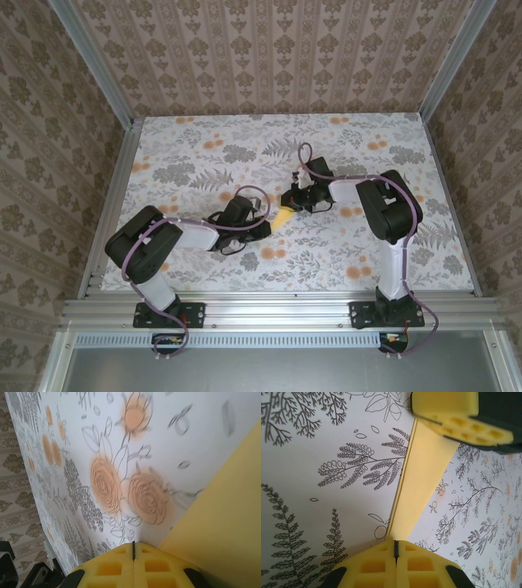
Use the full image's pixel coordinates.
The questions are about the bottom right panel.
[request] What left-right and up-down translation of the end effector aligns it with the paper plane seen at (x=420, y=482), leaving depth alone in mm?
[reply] That's 17 mm right and 28 mm up.
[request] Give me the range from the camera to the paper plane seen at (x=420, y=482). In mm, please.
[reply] Roughly 111 mm from the viewpoint.
